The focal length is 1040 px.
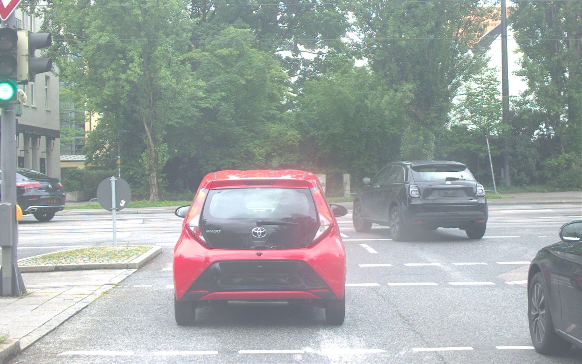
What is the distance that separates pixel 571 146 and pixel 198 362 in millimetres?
44579

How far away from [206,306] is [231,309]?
49 centimetres

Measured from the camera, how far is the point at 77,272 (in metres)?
14.9

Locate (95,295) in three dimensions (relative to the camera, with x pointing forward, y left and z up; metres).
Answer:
(12.03, 2.24, -1.34)

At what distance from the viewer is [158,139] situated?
143ft

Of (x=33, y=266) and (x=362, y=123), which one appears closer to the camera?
(x=33, y=266)

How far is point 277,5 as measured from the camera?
2415 inches

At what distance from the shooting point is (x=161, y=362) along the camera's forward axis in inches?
320

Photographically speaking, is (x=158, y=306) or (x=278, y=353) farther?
(x=158, y=306)

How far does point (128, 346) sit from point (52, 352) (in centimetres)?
63

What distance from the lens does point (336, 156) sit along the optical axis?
51.2 m

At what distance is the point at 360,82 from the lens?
52.5m

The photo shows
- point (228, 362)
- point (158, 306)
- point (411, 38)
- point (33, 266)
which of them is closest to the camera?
point (228, 362)

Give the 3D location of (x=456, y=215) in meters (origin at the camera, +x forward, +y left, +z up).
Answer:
(18.84, -3.05, -0.68)

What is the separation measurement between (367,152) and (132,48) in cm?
1285

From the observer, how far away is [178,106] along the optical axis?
49.4m

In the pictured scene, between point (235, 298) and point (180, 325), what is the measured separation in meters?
0.61

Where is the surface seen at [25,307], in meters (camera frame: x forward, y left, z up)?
(11.52, 2.92, -1.42)

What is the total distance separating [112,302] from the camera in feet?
37.8

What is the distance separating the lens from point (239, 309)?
9.44m

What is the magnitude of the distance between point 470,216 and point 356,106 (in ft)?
103

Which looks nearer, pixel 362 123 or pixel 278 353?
pixel 278 353

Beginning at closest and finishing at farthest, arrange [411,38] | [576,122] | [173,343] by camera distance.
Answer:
[173,343]
[411,38]
[576,122]
